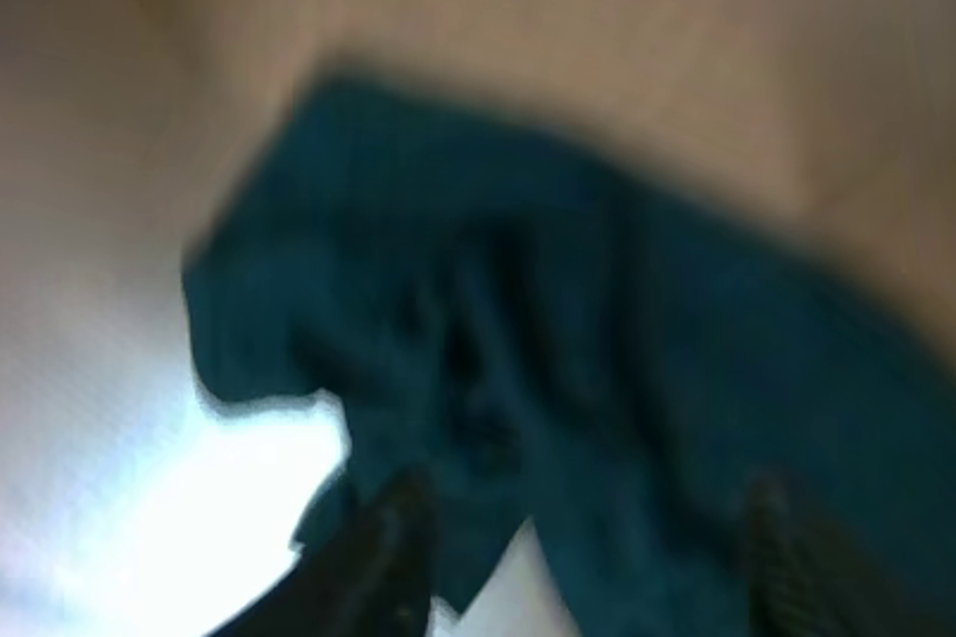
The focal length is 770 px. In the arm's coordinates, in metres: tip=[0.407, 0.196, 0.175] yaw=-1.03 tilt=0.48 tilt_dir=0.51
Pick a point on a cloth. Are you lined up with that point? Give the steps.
Cloth: pixel (579, 350)
Going straight down, the gripper lands at: (584, 367)
Offset right in the image ~ -0.002 m
Offset up in the image ~ 0.007 m
Image right, in the arm's axes = (cos(yaw), sin(yaw)) = (cos(-1.03), sin(-1.03)) = (0.515, -0.857)
Image up, in the arm's axes = (-sin(yaw), cos(yaw)) = (0.857, 0.515)
Move = offset right * image right + offset up * image up = -0.002 * (0.515, -0.857) + 0.007 * (0.857, 0.515) = (0.005, 0.005) m
Goal = tip + move = (0.407, 0.196) + (0.005, 0.005) = (0.412, 0.201) m
Distance to move = sqrt(0.005**2 + 0.005**2) = 0.007 m
Lined up (within 0.02 m)? 0.007 < 0.02, so yes
